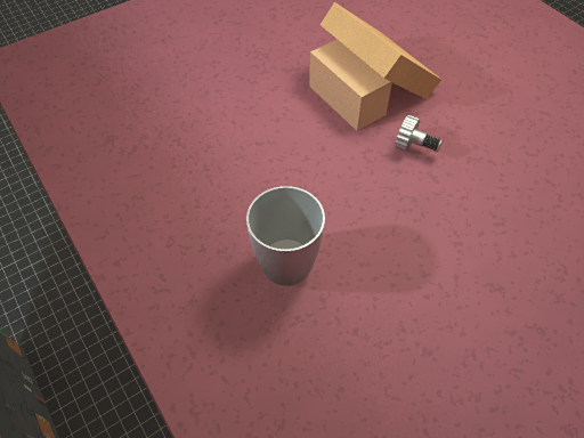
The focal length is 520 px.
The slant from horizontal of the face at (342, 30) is 48°.
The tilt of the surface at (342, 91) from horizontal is 90°.
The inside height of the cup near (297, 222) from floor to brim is 9.1 centimetres.
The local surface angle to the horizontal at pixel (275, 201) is 87°.
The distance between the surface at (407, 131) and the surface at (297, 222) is 20.7 centimetres.
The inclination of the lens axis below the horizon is 56°.
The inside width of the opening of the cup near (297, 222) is 7.8 centimetres.
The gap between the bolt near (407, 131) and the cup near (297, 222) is 19.0 centimetres.
